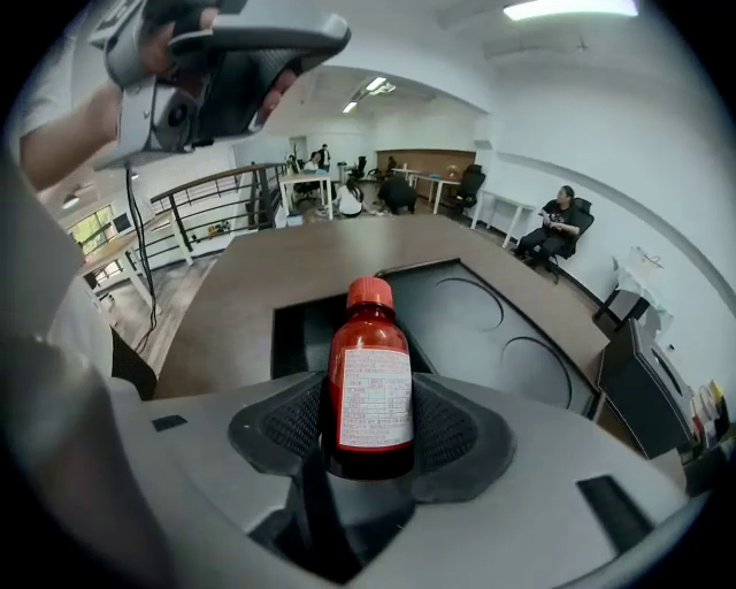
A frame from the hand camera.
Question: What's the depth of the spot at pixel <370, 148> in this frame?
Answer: approx. 22.3 feet

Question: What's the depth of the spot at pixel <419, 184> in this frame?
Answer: approx. 17.2 feet

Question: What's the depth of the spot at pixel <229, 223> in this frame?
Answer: approx. 8.9 feet

